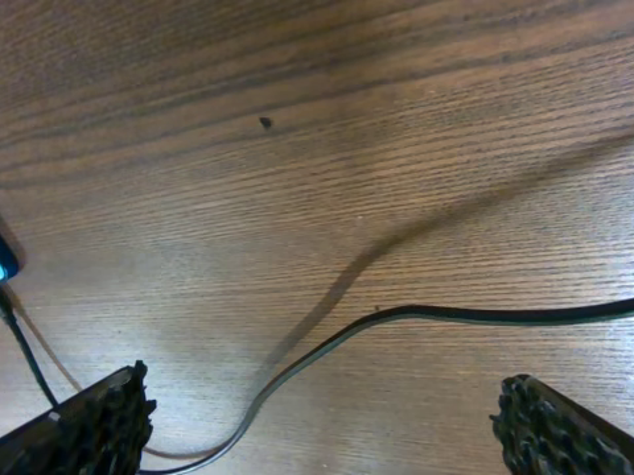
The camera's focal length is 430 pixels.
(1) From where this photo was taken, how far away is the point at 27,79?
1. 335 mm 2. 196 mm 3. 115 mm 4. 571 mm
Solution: 2
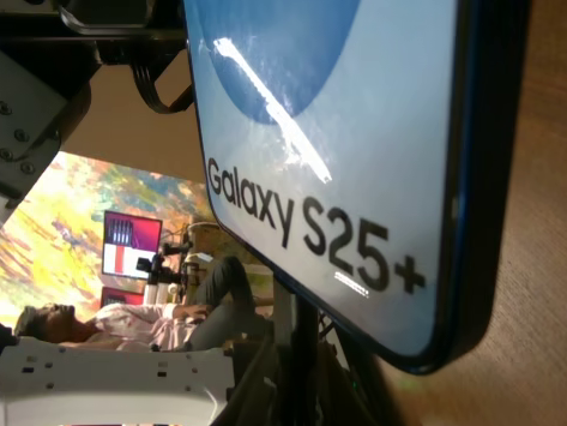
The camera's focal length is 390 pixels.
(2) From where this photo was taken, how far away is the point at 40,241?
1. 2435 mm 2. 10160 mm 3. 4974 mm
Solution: 1
